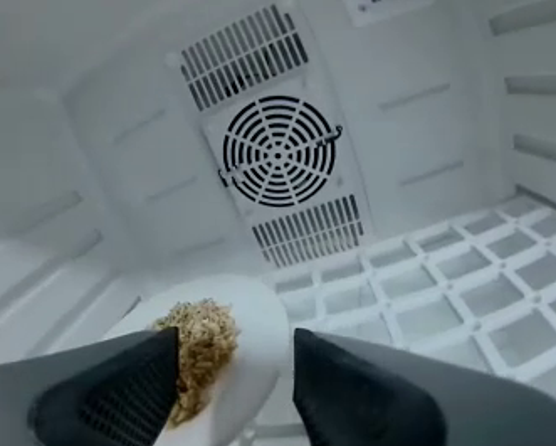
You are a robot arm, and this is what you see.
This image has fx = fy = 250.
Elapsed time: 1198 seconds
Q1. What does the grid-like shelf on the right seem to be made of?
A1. It seems to be made of white plastic or coated wire.

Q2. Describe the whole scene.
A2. The view looks into a white, box-like interior with ridged side walls, a vented back panel and a grid-like shelf. In the foreground, two dark gripper fingers are near a smooth white item with a clump of brown, crumbly-looking material on it.

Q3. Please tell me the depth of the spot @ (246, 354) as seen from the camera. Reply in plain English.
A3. Maybe 130 mm.

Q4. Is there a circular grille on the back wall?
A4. Yes, there is.

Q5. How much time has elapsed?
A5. The elapsed time is 1198 seconds.

